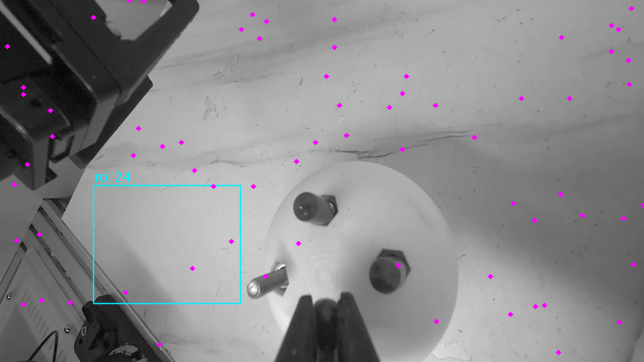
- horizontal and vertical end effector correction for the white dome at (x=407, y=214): Right: 4.1cm, then up: 0.8cm.
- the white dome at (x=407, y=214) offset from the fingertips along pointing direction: 4.2cm.
